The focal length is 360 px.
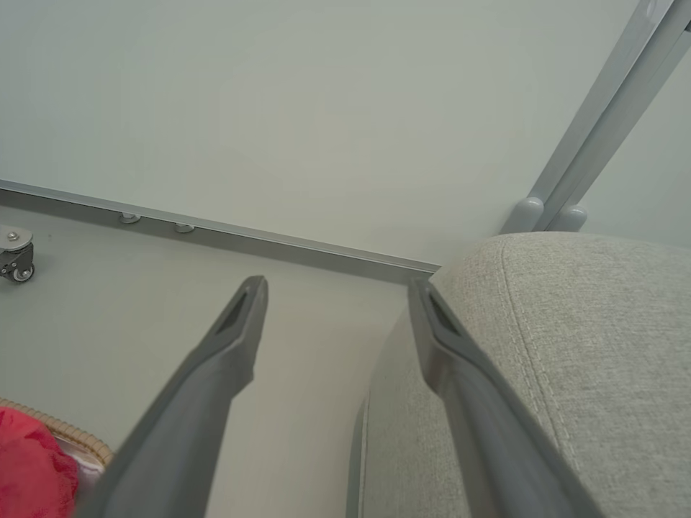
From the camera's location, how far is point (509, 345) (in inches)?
7.64

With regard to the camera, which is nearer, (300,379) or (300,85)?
(300,85)

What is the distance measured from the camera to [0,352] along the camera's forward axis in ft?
1.422

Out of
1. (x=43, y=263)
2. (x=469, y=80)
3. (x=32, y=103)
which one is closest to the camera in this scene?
(x=469, y=80)

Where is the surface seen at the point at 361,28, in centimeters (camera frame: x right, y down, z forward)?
(1.8, -25.8, 39.2)

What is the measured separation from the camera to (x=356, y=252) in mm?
607

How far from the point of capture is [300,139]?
1.582 ft

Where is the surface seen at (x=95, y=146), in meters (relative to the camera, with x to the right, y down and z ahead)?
(-0.381, -0.172, 0.508)

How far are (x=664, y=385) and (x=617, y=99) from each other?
16.04 inches

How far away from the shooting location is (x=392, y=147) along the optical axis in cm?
48.2

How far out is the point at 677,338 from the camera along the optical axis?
176 millimetres

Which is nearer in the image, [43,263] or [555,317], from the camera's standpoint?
[555,317]

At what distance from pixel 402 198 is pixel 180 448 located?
0.502 meters

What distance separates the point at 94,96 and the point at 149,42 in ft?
0.405

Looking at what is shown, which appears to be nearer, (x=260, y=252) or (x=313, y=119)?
(x=313, y=119)

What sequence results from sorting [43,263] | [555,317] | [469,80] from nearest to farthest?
[555,317], [469,80], [43,263]

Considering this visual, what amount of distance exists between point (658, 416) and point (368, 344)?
42.4 centimetres

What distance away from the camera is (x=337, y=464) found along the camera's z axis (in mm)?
422

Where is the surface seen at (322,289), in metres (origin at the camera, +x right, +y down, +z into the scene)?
(-0.042, 0.055, 0.623)

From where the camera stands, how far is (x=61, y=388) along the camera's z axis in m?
0.418

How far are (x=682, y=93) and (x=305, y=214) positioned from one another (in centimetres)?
49.4

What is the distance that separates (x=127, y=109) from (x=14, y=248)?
0.264 meters

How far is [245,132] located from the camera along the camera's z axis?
18.91 inches
